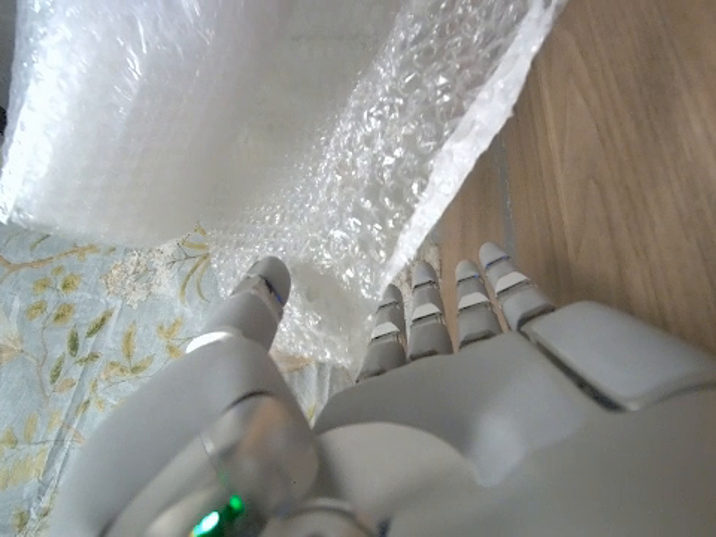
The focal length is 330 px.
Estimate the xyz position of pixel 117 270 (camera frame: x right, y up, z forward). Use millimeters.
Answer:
(-379, -4, 550)

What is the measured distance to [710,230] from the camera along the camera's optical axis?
0.340 feet

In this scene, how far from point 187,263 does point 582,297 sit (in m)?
0.53

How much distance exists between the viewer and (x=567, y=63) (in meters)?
0.20

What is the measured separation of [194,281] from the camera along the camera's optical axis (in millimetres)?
522

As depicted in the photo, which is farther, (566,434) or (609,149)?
(609,149)

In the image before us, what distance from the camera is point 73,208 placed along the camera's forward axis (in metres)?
0.22

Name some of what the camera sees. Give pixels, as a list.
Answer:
- sheet (400, 149)
- roll (163, 121)

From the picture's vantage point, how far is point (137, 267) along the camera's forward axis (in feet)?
1.79

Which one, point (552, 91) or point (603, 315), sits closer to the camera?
point (603, 315)

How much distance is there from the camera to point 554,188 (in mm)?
206

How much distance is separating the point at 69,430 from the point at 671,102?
64.3 centimetres

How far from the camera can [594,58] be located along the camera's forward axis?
0.17m

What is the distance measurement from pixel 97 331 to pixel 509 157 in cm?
58.5

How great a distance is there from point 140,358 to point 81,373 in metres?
0.08

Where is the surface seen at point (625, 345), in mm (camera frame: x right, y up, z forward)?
(50, -13, 59)

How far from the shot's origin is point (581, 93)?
18.4 cm

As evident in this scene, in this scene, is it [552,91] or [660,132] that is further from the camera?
[552,91]
